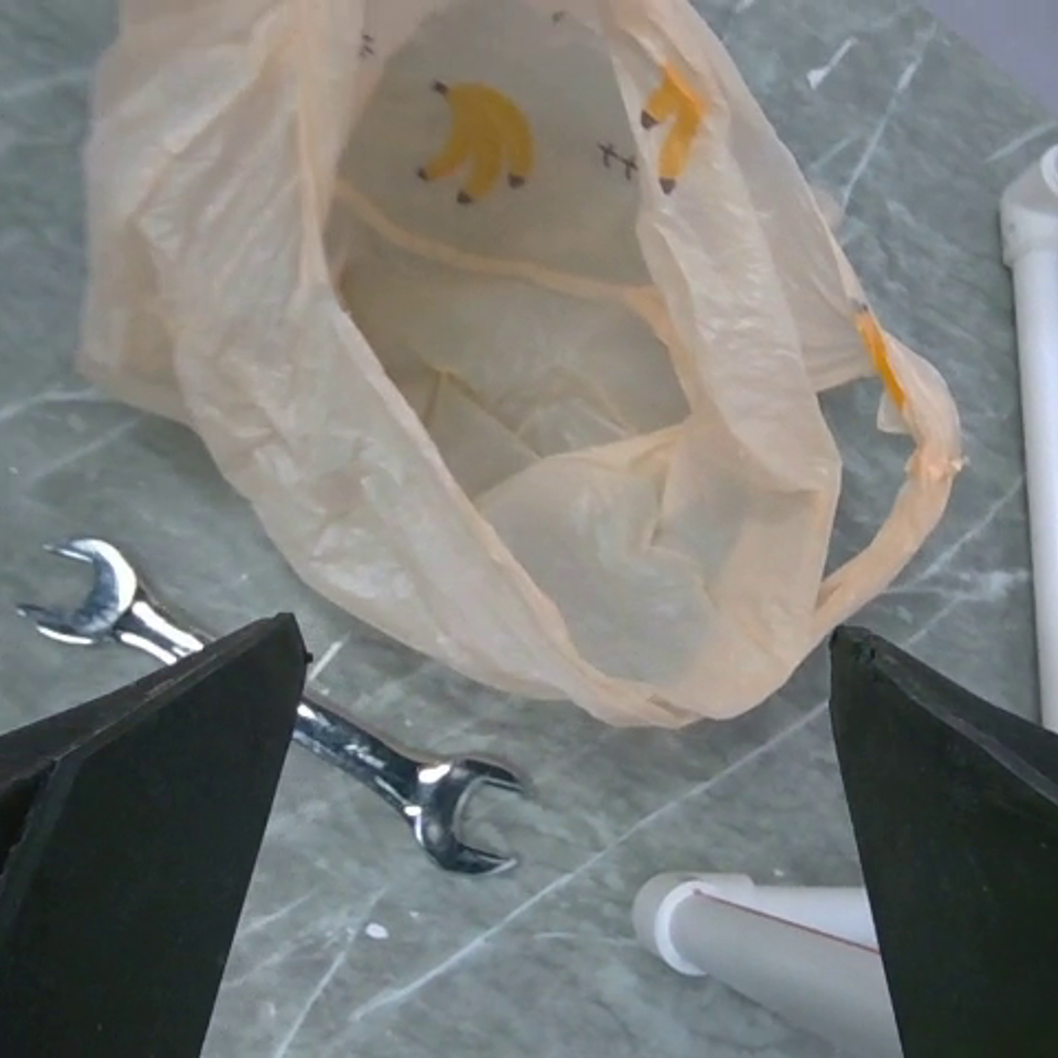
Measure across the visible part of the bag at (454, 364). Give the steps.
Actual size ≈ 29.4 cm
Opposite edges: (82, 364), (931, 364)
Size in the image = 931 - 82 = 849 px
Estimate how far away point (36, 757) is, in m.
0.09
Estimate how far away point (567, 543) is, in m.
0.43
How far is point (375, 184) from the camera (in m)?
0.46
